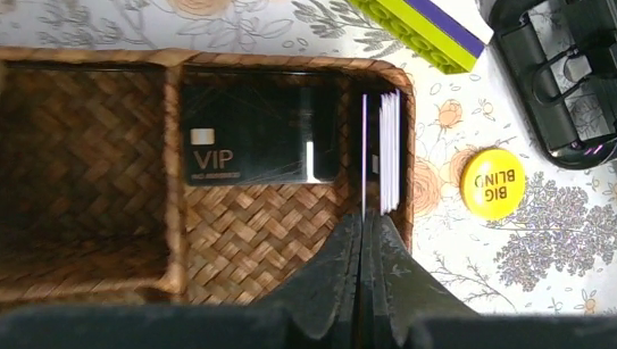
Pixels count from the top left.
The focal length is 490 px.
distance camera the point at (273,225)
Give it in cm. 30.2
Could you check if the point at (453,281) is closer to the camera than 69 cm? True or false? true
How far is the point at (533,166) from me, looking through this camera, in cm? 33.9
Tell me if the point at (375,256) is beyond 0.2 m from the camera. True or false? false
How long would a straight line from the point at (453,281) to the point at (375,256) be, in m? 0.256
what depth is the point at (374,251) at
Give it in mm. 108
